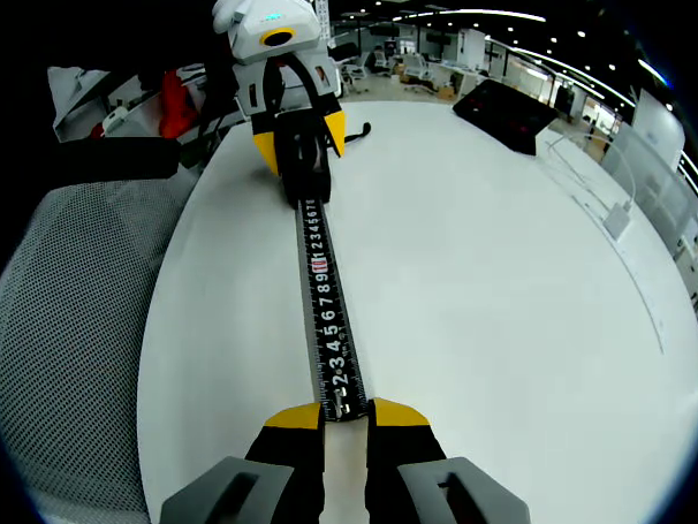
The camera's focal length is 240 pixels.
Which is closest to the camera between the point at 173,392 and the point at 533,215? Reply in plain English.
Going with the point at 173,392.
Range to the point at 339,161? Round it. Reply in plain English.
Maybe 11 inches.
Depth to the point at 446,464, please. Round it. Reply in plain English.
2 inches, roughly.
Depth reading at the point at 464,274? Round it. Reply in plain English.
Maybe 7 inches.
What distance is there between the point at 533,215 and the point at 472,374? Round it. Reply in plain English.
Straight line: 8 inches.
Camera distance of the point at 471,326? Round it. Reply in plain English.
About 6 inches.
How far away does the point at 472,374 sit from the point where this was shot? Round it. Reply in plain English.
The camera is 5 inches from the point at 472,374.
